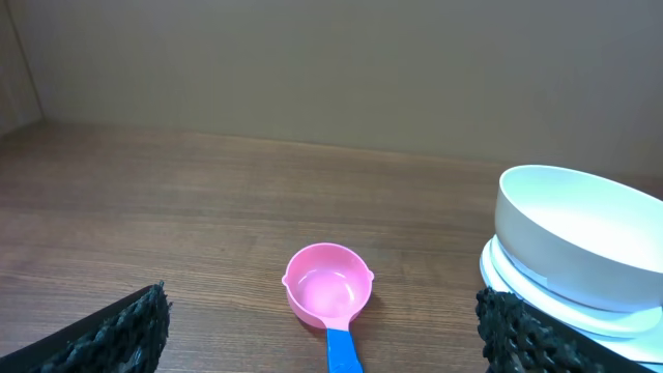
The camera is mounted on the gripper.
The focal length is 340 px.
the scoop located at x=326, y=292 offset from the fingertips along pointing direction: 6.4 in
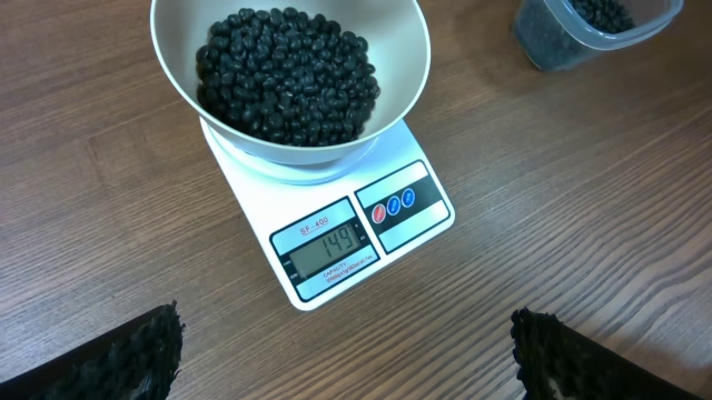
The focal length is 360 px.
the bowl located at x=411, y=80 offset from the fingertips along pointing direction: 7.1 in
